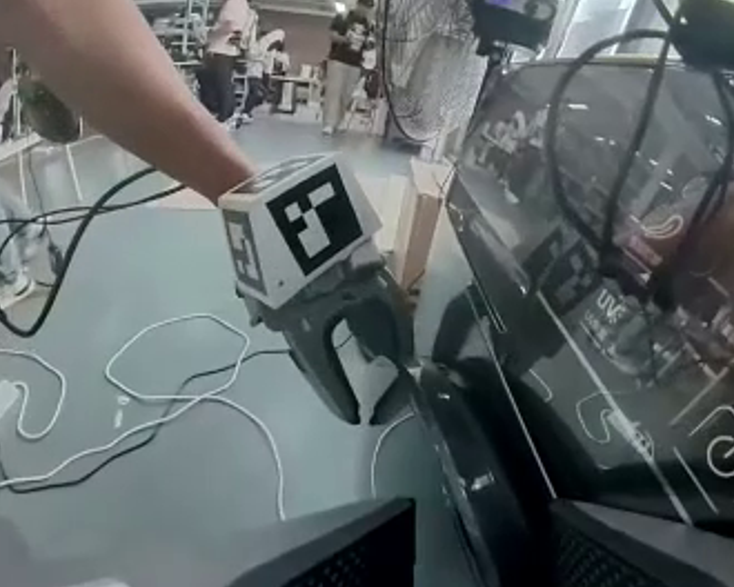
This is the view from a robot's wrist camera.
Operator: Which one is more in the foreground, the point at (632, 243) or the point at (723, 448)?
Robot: the point at (723, 448)
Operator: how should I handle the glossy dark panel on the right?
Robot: Gently, avoid scratching the surface
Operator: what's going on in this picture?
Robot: A bare arm reaches in toward a dark gripper with a black-and-white marker cube on it, beside a glossy dark panel, with cables on the floor and people in the background.
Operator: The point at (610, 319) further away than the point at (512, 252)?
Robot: no
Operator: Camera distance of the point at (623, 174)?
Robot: 8.1 cm
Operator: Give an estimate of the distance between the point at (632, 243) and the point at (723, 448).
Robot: 6.0 cm
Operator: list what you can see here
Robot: An arm, a marker cube, a dark gripper, a glossy dark panel, black and white cables, and people in the background.
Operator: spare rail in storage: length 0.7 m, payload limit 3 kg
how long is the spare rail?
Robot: 0.7 m
